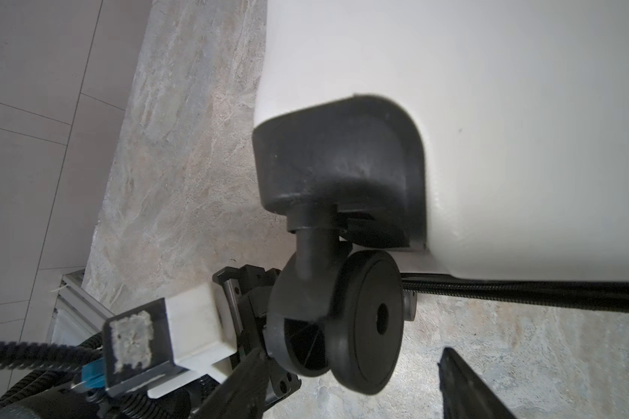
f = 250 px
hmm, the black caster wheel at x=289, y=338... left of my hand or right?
left
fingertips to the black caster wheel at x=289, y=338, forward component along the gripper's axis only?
approximately 0.7 centimetres
